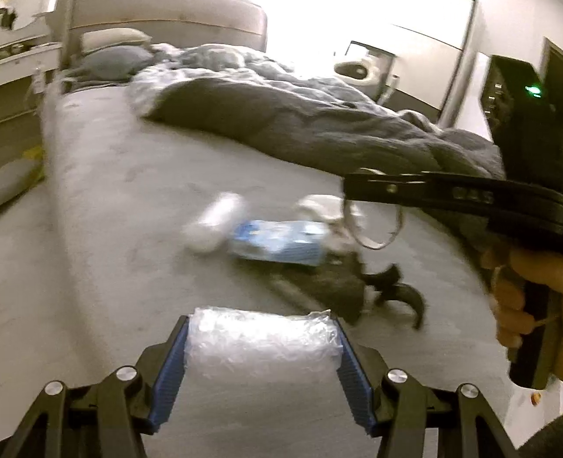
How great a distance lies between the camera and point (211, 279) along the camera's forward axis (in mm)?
197

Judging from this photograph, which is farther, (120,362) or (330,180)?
(330,180)

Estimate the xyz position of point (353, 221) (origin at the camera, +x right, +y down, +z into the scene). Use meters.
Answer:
(0.054, -0.006, 0.195)

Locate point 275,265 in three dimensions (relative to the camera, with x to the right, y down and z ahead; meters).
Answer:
(-0.004, 0.027, 0.199)

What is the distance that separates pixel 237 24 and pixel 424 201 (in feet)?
6.836

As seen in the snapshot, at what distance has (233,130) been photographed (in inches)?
16.61

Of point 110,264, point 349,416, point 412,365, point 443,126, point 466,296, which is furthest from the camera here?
point 443,126

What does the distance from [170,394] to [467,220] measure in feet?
1.328

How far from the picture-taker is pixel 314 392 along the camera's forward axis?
14.1 cm

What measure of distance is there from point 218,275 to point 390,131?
0.474 meters

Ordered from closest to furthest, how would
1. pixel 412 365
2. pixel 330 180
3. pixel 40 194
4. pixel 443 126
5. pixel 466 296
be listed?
pixel 412 365
pixel 466 296
pixel 330 180
pixel 40 194
pixel 443 126

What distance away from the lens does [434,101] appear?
5.501 feet

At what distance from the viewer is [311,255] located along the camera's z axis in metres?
0.191

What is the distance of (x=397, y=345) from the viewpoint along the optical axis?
0.184 m

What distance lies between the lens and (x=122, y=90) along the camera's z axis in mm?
688

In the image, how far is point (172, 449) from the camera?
105mm

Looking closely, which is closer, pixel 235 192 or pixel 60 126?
pixel 235 192

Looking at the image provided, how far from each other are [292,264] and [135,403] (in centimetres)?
15.3

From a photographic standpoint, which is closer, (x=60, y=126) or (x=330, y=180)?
(x=330, y=180)

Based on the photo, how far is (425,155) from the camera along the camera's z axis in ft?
1.224

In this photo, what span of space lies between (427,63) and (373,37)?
51.0 cm

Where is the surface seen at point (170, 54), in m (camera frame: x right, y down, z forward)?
(-0.535, -0.905, 1.073)

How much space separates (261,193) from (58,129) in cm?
56.6
